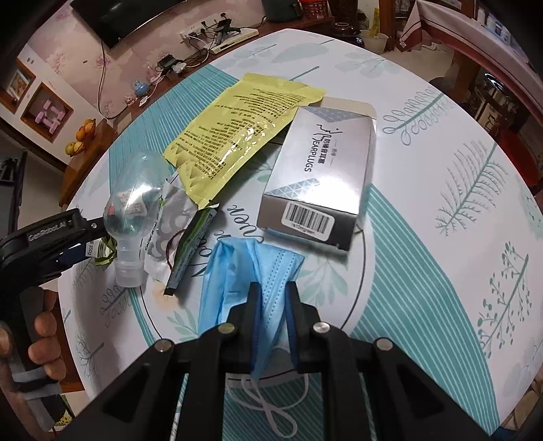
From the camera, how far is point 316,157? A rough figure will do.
12 centimetres
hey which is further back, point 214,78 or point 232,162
point 214,78
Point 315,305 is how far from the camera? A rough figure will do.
12 centimetres
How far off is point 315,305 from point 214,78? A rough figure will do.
31 centimetres
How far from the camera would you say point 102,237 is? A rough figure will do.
15 centimetres
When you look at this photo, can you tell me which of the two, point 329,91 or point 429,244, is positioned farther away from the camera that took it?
point 329,91
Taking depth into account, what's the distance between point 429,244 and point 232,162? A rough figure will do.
15 centimetres
